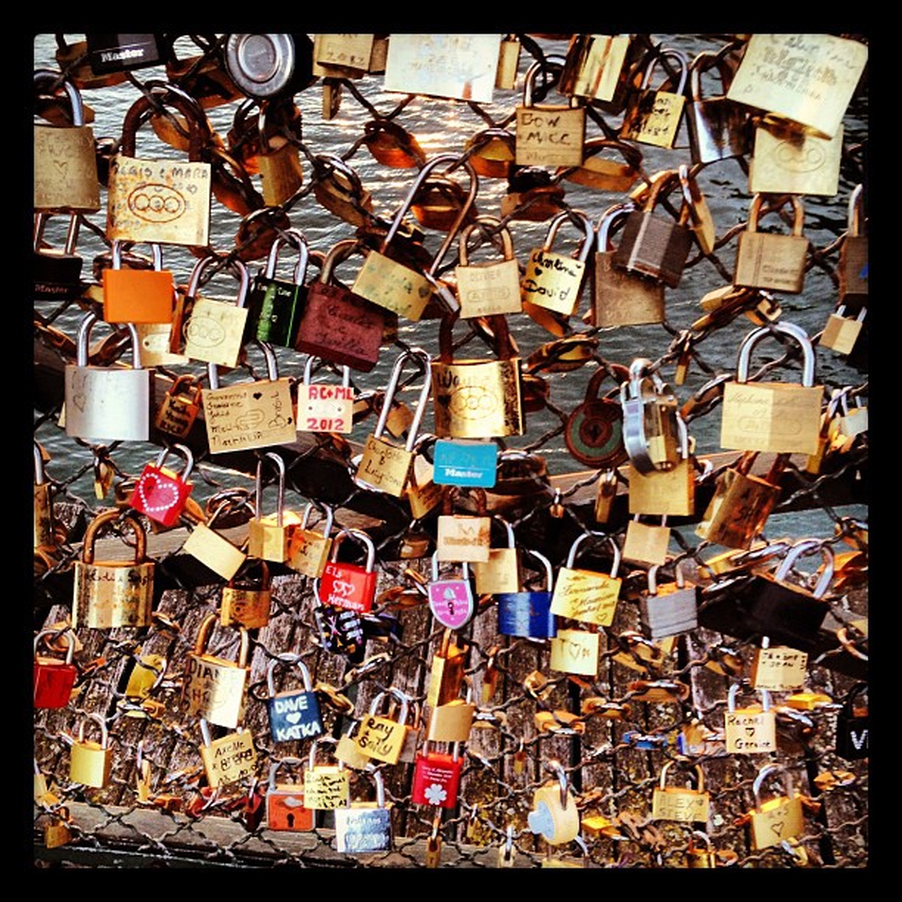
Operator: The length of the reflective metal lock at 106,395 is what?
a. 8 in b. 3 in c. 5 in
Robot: b
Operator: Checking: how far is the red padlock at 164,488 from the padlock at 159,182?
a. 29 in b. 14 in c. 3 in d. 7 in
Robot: d
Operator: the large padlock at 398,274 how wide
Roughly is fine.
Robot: 2 in
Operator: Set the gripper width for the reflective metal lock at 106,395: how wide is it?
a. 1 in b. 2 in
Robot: b
